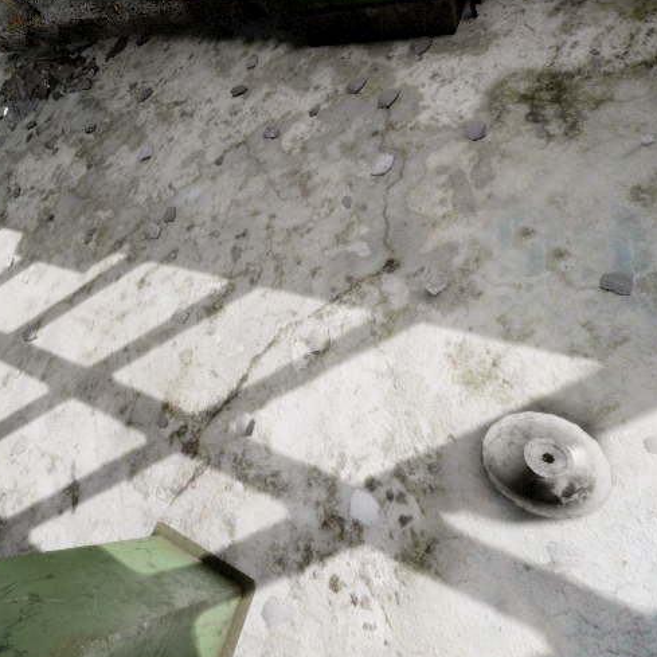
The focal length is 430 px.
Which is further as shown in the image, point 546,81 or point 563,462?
point 546,81

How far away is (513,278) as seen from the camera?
265 centimetres

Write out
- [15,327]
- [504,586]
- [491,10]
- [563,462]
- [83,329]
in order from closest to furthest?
1. [563,462]
2. [504,586]
3. [491,10]
4. [83,329]
5. [15,327]

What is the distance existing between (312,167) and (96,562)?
3075 millimetres

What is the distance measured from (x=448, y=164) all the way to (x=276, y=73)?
87.2 inches

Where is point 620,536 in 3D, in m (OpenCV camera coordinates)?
(1.38, 0.98, 2.10)

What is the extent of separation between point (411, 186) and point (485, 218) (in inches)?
24.3

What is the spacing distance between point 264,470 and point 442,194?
2269 mm

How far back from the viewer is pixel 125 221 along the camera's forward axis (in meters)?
4.28

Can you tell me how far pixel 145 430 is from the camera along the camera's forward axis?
11.0 ft

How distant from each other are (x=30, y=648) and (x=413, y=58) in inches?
172

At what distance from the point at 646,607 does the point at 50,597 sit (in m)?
2.63

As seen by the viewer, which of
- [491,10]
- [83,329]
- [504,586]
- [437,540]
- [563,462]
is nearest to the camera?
[563,462]

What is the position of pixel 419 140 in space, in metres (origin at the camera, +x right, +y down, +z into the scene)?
(0.71, -1.46, 3.24)

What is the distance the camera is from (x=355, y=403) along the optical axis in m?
2.79

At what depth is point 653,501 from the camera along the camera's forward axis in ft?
6.86

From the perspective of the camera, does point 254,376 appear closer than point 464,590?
No

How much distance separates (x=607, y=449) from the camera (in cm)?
222

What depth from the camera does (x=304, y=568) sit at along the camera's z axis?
260 cm

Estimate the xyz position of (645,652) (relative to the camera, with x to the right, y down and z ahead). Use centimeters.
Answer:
(138, 140, 196)

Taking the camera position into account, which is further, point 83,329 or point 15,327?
point 15,327

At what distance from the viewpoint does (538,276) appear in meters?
2.60

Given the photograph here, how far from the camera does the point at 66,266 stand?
14.5ft
